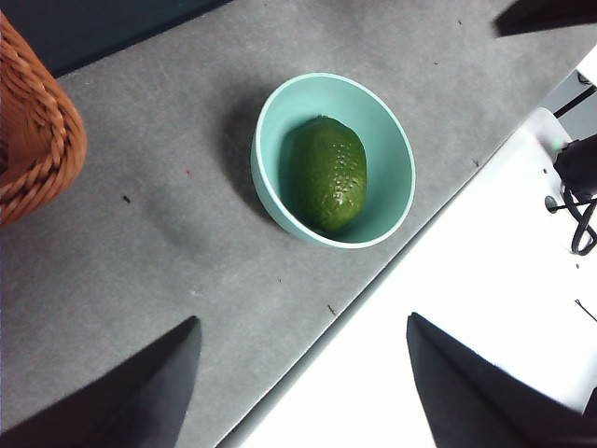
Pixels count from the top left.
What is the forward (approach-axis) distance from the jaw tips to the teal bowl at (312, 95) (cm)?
21.3 centimeters along the approach axis.
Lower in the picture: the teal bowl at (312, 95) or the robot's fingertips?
In the picture, the robot's fingertips appear lower than the teal bowl at (312, 95).
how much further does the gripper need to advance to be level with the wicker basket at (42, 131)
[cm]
10.2 centimeters from the fingertips.
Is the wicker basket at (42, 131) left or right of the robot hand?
It's left for the wicker basket at (42, 131).
